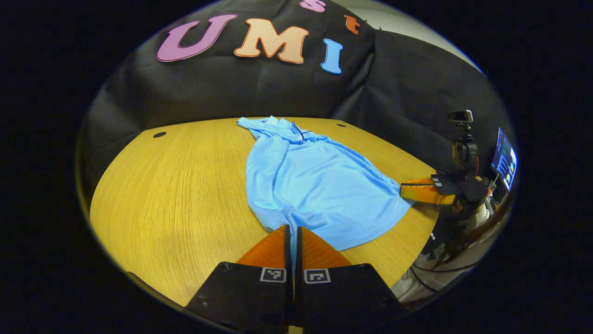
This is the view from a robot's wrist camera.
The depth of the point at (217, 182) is 21 cm.
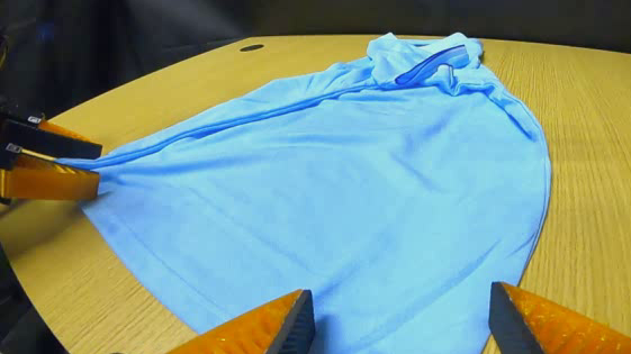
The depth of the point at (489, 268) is 15 cm.
